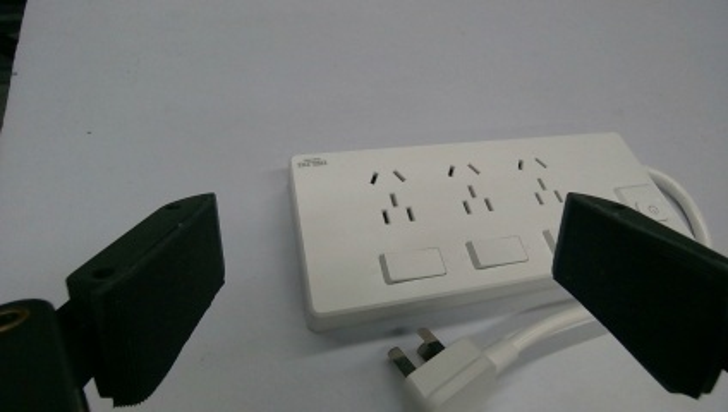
distance camera to point (40, 175) ... 7.6in.
depth gap point (364, 325) vs the plug seen at (438, 368) ... 1.4in.
measured depth of point (567, 376) ... 7.0in.
depth reading for point (533, 131) ... 10.5in.
farther target (point (622, 275), point (110, 186)) ... Point (110, 186).
point (313, 220) range from camera ... 6.9in.
